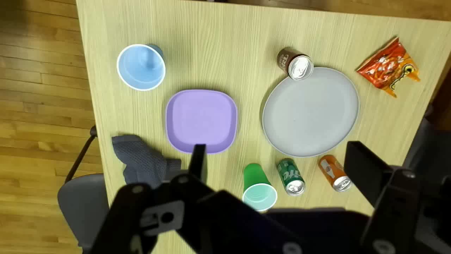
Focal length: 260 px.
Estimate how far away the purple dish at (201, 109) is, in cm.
68.1
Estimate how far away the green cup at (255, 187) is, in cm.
69.6
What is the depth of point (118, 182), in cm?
75.4
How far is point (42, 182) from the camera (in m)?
1.677
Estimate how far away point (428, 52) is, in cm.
64.4
